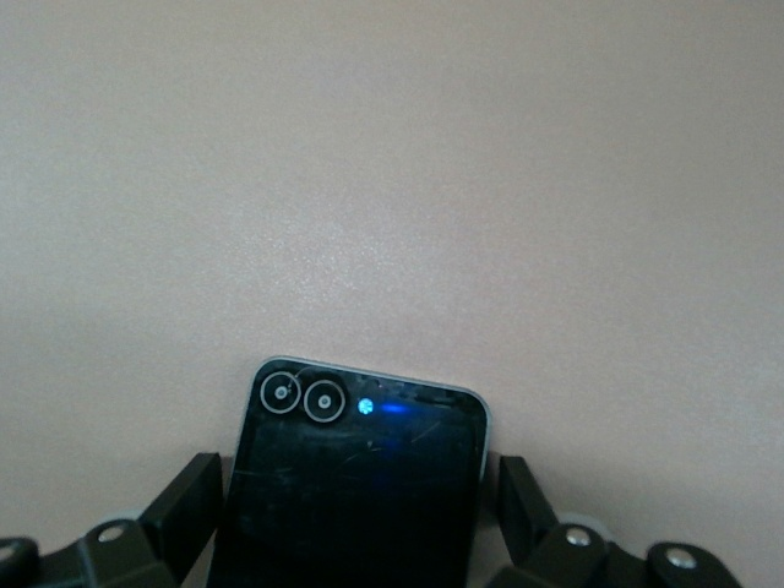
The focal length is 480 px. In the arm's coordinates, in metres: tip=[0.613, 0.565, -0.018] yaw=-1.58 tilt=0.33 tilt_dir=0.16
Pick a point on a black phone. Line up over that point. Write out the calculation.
Black phone: at (358, 471)
Where the gripper would land: (363, 468)
Gap right in the image ≈ 0.001 m
Gap up in the image ≈ 0.002 m
Image right, in the arm's axes = (cos(yaw), sin(yaw)) = (cos(-1.58), sin(-1.58)) = (-0.009, -1.000)
Image up, in the arm's axes = (-sin(yaw), cos(yaw)) = (1.000, -0.009)
Move = gap right × image right + gap up × image up = 0.001 × (-0.009, -1.000) + 0.002 × (1.000, -0.009) = (0.002, -0.001) m
New position = tip + move = (0.613, 0.565) + (0.002, -0.001) = (0.615, 0.564) m
Length of the move = √(0.002² + (-0.001)²) = 0.002 m
Lined up before moving (within 0.02 m)? 0.002 < 0.02, so yes
